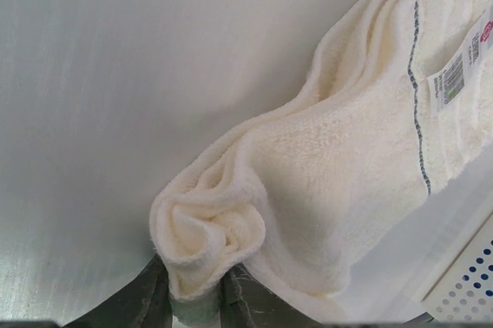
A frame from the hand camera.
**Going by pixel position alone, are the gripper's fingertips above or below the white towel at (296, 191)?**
In the 2D image, the gripper's fingertips are below the white towel at (296, 191).

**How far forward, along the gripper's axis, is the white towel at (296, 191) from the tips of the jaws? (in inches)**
0.8 in in the pointing direction.

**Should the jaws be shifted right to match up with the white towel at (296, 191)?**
Yes

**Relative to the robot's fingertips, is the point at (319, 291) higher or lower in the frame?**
The point at (319, 291) is lower in the frame.

